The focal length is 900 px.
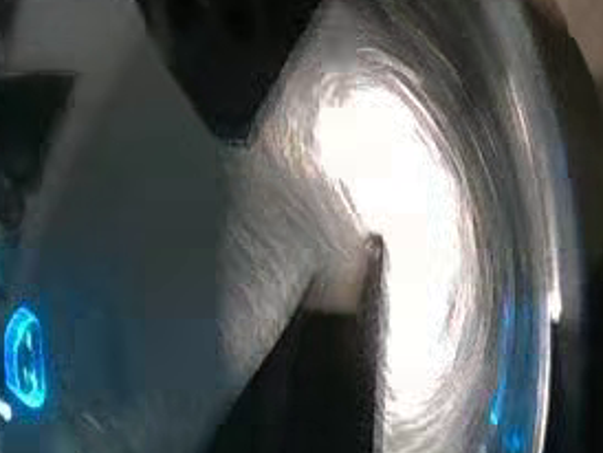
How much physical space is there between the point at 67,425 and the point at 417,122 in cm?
10.8

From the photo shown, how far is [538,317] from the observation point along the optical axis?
0.288ft

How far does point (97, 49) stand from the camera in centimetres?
17.0

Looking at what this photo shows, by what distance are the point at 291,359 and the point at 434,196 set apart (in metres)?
0.050

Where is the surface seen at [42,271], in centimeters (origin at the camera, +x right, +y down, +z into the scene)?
(-5.2, 0.9, 19.5)

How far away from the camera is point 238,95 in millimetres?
145

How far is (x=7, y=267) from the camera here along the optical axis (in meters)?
0.199

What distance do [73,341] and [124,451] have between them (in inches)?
0.97

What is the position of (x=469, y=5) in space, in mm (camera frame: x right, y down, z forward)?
(18, -23, 93)

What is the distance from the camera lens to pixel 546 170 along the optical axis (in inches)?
3.38

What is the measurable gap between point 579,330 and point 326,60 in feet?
0.198

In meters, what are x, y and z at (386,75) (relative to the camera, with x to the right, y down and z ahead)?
(0.012, -0.021, 0.125)

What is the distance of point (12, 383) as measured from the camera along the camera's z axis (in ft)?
0.663

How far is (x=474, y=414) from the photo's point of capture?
12.4 centimetres

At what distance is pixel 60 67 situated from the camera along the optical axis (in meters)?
0.177

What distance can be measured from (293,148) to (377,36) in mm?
28

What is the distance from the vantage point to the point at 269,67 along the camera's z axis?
0.451 ft

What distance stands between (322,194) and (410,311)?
0.077ft
